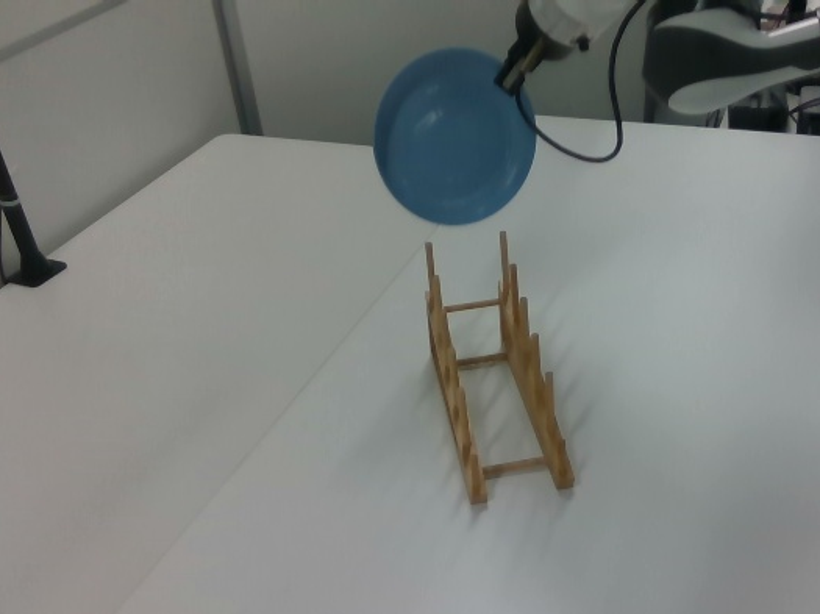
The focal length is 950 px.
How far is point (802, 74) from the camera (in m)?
0.830
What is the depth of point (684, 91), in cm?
83.4
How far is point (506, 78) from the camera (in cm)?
100.8
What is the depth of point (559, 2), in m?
0.872
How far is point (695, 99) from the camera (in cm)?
84.0
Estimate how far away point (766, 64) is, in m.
0.812
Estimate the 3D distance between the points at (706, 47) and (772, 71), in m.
0.061
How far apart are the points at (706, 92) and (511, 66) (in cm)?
29.3
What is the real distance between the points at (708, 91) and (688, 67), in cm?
2.9
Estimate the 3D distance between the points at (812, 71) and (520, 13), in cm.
29.7
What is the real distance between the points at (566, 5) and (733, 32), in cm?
15.5
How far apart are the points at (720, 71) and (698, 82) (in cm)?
2.0
